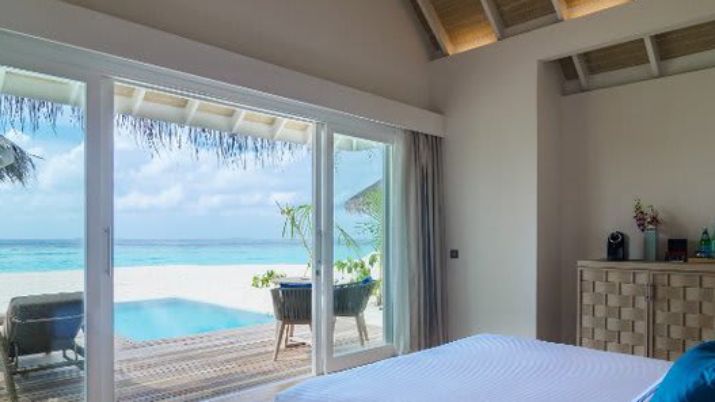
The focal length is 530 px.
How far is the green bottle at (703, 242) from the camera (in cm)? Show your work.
Edge pixels: (706, 227), (703, 257)
True size ≈ 23.3 cm
Apparent size = √((706 - 703)² + (257 - 227)²) = 30 px
Depth = focal length · true size / apparent size = 530 · 23.3 / 30 = 411.6 cm
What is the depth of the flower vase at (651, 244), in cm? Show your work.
Edge pixels: (650, 227), (650, 261)
True size ≈ 27.5 cm
Apparent size = 261 - 227 = 34 px
Depth = focal length · true size / apparent size = 530 · 27.5 / 34 = 428.7 cm
